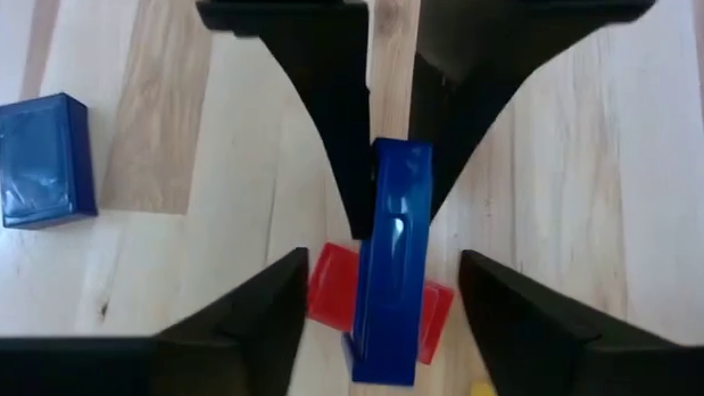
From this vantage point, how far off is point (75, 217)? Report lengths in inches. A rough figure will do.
7 in
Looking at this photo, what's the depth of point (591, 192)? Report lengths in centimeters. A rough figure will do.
19 cm
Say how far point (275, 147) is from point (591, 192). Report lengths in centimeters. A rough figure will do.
16 cm
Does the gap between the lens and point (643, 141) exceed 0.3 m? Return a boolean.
false
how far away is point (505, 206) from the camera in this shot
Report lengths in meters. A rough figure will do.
0.18 m
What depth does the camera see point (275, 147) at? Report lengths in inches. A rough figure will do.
8 in
